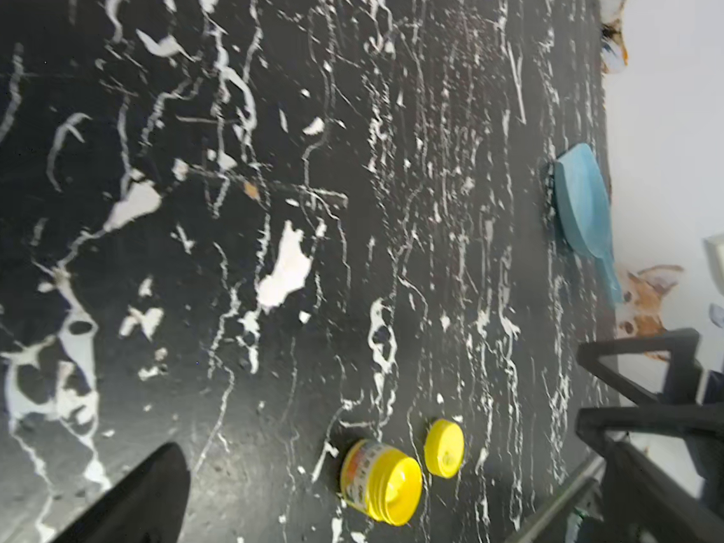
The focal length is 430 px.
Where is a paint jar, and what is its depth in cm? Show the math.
Position in the image: (382, 475)
Edge pixels: (342, 467), (420, 497)
Size in the image = √((420 − 342)² + (497 − 467)²) = 84 px
Actual size ≈ 4.4 cm
Depth = focal length × actual size / size in the image = 430 × 4.4 / 84 = 22.5 cm
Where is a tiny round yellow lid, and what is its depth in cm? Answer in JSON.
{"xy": [446, 440], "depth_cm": 28.8}
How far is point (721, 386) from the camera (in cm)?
24.3
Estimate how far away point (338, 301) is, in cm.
23.8
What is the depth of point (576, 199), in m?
0.531
